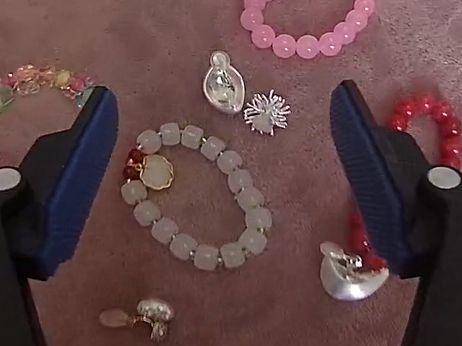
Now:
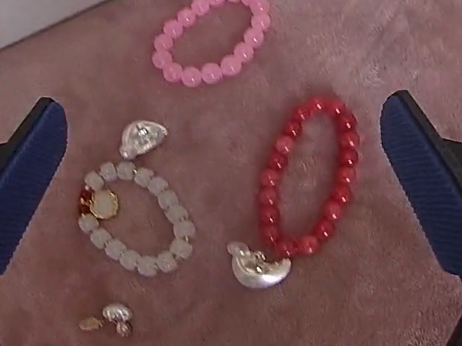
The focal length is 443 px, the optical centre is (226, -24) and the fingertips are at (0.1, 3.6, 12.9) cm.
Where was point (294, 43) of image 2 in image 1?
[401, 36]
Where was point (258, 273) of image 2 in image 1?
[349, 282]
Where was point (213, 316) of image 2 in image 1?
[282, 327]
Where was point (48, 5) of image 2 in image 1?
out of view
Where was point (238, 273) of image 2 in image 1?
[327, 279]
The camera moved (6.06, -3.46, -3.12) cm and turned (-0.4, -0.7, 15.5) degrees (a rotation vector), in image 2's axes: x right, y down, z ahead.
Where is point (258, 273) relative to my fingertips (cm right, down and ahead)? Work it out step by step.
Match in image 1: (349, 282)
Lens distortion: too large to triangulate
Depth ≈ 15.7 cm
Right of the camera ≈ 1.4 cm
Down from the camera ≈ 12.6 cm
Offset = (right, down, depth) - fingertips = (1.4, 12.6, 15.7) - (0.1, 3.6, 12.9) = (1.3, 9.0, 2.8) cm
Between the fingers? no
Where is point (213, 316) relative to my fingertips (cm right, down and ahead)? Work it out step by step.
Match in image 1: (282, 327)
Lens distortion: too large to triangulate
Depth ≈ 15.2 cm
Right of the camera ≈ -0.6 cm
Down from the camera ≈ 14.9 cm
Offset = (right, down, depth) - fingertips = (-0.6, 14.9, 15.2) - (0.1, 3.6, 12.9) = (-0.7, 11.3, 2.3) cm
Between the fingers? no
